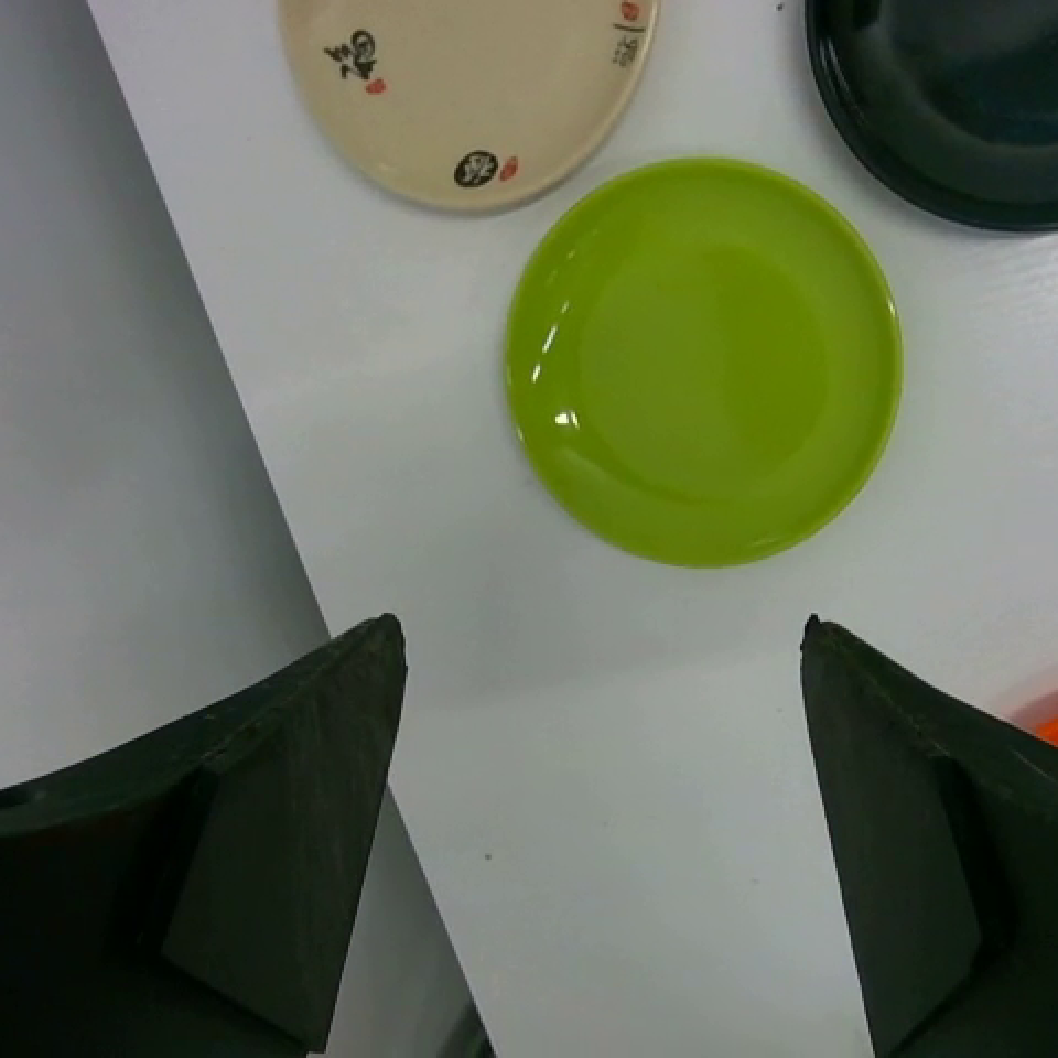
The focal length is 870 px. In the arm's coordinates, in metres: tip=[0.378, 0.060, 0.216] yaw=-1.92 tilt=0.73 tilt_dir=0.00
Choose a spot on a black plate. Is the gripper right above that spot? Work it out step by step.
Black plate: pixel (1019, 115)
Where the gripper would land: (769, 481)
Error right in the image ≈ 0.081 m
Error up in the image ≈ 0.124 m
Image right, in the arm's axes = (cos(yaw), sin(yaw)) = (cos(-1.92), sin(-1.92)) = (-0.342, -0.940)
Image up, in the arm's axes = (-sin(yaw), cos(yaw)) = (0.940, -0.342)
Move = error right * image right + error up * image up = 0.081 * (-0.342, -0.940) + 0.124 * (0.940, -0.342) = (0.089, -0.119) m
Goal = tip + move = (0.378, 0.060) + (0.089, -0.119) = (0.467, -0.059) m
Distance to move = sqrt(0.089^2 + (-0.119)^2) = 0.149 m
Lined up (within 0.02 m)? 0.149 >= 0.02, so no
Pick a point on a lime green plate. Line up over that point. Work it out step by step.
Lime green plate: pixel (706, 369)
Where the gripper would land: (769, 481)
Error right in the image ≈ -0.025 m
Error up in the image ≈ 0.042 m
Image right, in the arm's axes = (cos(yaw), sin(yaw)) = (cos(-1.92), sin(-1.92)) = (-0.342, -0.940)
Image up, in the arm's axes = (-sin(yaw), cos(yaw)) = (0.940, -0.342)
Move = error right * image right + error up * image up = -0.025 * (-0.342, -0.940) + 0.042 * (0.940, -0.342) = (0.048, 0.009) m
Goal = tip + move = (0.378, 0.060) + (0.048, 0.009) = (0.426, 0.069) m
Distance to move = sqrt(0.048^2 + 0.009^2) = 0.049 m
Lined up before the move (within 0.02 m)? 0.049 >= 0.02, so no
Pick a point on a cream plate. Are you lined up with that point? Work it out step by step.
Cream plate: pixel (466, 104)
Where the gripper would land: (769, 481)
Error right in the image ≈ -0.119 m
Error up in the image ≈ 0.145 m
Image right, in the arm's axes = (cos(yaw), sin(yaw)) = (cos(-1.92), sin(-1.92)) = (-0.342, -0.940)
Image up, in the arm's axes = (-sin(yaw), cos(yaw)) = (0.940, -0.342)
Move = error right * image right + error up * image up = -0.119 * (-0.342, -0.940) + 0.145 * (0.940, -0.342) = (0.177, 0.062) m
Goal = tip + move = (0.378, 0.060) + (0.177, 0.062) = (0.555, 0.122) m
Distance to move = sqrt(0.177^2 + 0.062^2) = 0.188 m
Lined up (within 0.02 m)? 0.188 >= 0.02, so no
